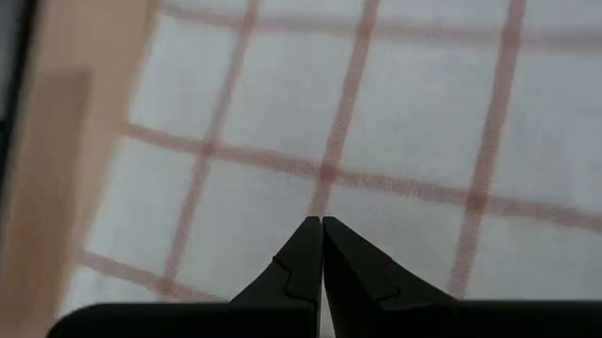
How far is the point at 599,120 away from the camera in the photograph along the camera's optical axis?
4.84 inches

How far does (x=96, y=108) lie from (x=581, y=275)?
238 millimetres

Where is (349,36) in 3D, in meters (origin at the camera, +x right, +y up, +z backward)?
(0.022, 0.062, -0.158)

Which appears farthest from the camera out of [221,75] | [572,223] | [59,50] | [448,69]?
[59,50]

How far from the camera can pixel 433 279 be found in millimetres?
125

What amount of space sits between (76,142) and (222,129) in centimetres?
9.4

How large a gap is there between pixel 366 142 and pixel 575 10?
9.4 centimetres

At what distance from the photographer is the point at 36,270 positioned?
17.2cm

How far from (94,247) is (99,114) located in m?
0.076

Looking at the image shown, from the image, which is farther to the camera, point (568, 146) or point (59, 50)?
point (59, 50)

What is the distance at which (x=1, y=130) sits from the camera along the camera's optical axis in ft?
0.637

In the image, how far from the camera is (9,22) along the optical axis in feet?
0.695

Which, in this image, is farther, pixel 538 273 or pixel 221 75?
pixel 221 75

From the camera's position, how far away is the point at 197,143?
0.168m

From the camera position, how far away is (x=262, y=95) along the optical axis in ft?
0.538

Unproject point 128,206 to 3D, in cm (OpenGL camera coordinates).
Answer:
(-8.9, -1.9, -16.8)

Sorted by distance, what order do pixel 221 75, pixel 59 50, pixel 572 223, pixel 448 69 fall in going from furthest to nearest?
1. pixel 59 50
2. pixel 221 75
3. pixel 448 69
4. pixel 572 223

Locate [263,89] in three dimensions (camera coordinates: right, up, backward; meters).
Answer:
(-0.019, 0.039, -0.164)

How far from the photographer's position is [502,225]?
0.124m

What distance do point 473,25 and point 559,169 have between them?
0.221 ft

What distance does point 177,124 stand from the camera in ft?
0.570

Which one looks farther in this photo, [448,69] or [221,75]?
[221,75]

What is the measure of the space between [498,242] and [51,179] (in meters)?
0.224
